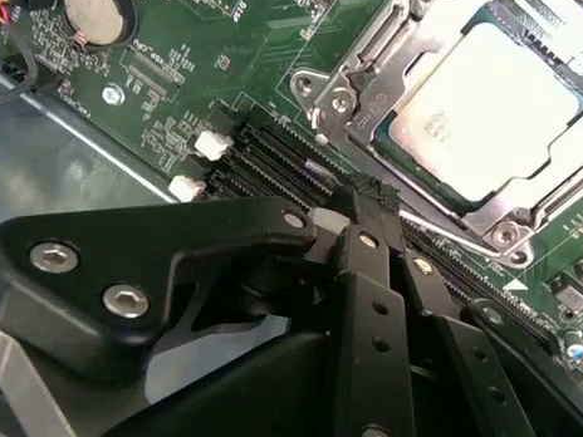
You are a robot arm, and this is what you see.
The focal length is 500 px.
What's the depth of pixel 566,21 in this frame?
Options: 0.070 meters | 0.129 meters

0.129 meters

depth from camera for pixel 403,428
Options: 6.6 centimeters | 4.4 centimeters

6.6 centimeters

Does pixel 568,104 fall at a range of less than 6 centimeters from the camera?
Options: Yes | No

No

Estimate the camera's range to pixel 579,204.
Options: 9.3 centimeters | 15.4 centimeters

15.4 centimeters

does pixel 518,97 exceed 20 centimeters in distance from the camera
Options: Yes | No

No

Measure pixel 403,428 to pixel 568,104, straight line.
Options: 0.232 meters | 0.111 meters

0.111 meters

